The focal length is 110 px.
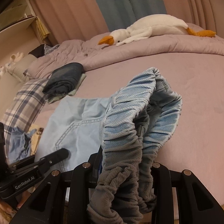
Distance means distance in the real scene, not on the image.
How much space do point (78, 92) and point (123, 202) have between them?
20.96 inches

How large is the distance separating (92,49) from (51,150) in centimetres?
95.6

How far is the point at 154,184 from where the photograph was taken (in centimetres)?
6.3

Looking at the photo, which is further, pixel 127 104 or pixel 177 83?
pixel 177 83

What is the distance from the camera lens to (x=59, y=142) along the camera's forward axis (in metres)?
0.168

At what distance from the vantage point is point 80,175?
6.5cm

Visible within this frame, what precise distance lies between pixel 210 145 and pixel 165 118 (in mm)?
192

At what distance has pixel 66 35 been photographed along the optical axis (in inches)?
45.23

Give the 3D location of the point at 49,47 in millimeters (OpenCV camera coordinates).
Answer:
(-850, -858, 1038)

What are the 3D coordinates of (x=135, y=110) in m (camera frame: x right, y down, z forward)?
(0.016, -0.001, 0.070)

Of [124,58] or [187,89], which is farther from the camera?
[124,58]

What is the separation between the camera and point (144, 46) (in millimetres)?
496

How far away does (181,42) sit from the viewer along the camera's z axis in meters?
0.410

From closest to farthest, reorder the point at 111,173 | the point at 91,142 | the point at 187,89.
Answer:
1. the point at 111,173
2. the point at 91,142
3. the point at 187,89

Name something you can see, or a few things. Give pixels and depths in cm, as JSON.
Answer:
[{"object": "gathered elastic waistband", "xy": [138, 120], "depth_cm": 9.1}]

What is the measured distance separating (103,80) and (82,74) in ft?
0.651

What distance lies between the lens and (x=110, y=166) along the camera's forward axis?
67mm

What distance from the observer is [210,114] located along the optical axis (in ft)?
0.637
